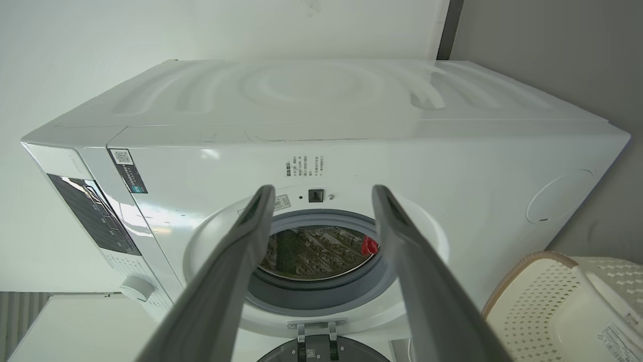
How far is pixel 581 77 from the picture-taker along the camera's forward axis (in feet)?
1.40

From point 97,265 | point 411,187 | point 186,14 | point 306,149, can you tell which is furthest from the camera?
point 97,265

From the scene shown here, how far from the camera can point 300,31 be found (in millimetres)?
781

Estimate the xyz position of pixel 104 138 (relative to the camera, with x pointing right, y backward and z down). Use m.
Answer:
(-0.260, -0.291, -0.048)

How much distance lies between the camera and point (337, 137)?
0.30 meters

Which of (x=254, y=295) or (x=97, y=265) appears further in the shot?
(x=97, y=265)

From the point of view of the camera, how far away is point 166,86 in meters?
0.46

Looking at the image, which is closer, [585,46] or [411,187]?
[411,187]

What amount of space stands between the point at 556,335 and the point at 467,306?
2.174 ft

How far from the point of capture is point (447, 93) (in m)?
0.47

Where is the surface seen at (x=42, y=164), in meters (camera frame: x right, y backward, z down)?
(-0.355, -0.300, -0.018)

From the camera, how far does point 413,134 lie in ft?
1.02

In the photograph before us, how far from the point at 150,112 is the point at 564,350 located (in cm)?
84.8

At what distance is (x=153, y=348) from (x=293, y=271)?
66.9cm

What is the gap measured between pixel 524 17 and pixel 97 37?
117.9cm

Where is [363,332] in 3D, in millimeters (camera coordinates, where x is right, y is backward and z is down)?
(112, -622, 390)

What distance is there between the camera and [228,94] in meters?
0.43

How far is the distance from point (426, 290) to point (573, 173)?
1.567 feet

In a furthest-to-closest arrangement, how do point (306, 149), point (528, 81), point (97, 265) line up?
point (97, 265) > point (528, 81) > point (306, 149)

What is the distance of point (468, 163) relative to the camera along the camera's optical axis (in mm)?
335

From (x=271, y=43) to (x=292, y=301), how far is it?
0.76 metres

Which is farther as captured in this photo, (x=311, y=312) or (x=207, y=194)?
(x=311, y=312)

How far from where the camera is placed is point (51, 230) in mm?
1116
